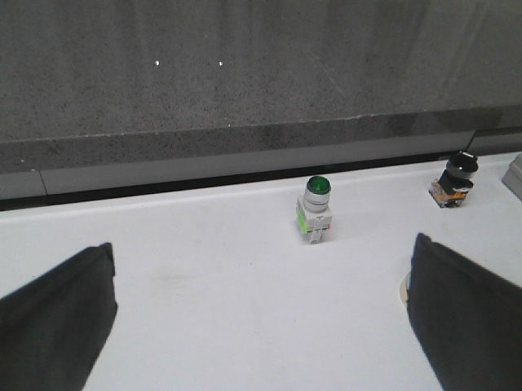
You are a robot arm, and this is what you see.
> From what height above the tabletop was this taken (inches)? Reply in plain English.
The camera is at 13.9 inches.
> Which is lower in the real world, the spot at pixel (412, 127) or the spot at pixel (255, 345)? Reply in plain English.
The spot at pixel (255, 345) is lower.
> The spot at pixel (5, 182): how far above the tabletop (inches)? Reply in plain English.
Its height is 1.4 inches.
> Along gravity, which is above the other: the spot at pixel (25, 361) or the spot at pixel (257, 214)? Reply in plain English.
The spot at pixel (25, 361) is higher.
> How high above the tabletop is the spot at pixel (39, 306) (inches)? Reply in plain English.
Its height is 11.2 inches.
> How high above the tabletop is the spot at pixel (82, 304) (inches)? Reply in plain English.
It's 10.7 inches up.
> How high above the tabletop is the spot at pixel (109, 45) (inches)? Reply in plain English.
Its height is 3.7 inches.
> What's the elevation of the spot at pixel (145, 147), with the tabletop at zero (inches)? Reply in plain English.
Its height is 3.0 inches.
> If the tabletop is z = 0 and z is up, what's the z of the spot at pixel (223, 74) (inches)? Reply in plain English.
It's 3.7 inches up.
